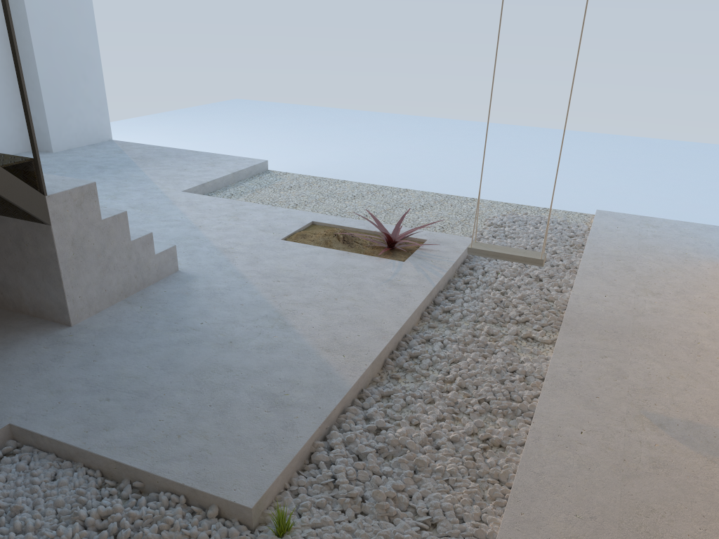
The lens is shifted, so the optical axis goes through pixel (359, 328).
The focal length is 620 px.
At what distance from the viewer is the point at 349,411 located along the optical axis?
290cm

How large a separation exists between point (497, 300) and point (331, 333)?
1.27 meters

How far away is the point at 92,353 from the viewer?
3.17 metres

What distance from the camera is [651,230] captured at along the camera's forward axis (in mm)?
5532

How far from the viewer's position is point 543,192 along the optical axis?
9367 mm

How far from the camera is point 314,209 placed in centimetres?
596

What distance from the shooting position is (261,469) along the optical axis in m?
2.41

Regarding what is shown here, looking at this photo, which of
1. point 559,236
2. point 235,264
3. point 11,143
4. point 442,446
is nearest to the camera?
point 442,446

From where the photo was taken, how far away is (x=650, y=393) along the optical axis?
10.2 feet

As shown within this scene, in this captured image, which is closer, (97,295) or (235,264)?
(97,295)

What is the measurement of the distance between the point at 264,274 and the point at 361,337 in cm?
109

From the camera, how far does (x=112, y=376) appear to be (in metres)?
2.98

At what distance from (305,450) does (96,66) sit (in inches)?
273

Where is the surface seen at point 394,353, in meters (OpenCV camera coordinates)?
(0.20, 0.14, 3.43)

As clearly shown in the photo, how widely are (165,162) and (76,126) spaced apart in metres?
1.43

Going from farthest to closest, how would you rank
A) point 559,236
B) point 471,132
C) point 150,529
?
1. point 471,132
2. point 559,236
3. point 150,529

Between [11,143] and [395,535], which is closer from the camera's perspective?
[395,535]

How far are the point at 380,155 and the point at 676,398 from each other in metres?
9.11

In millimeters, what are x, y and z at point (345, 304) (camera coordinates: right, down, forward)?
(-88, -146, 3799)

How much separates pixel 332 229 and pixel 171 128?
9688 millimetres

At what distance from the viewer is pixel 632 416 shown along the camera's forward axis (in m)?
2.93

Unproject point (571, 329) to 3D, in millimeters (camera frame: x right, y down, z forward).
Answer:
(1276, 9, 3723)
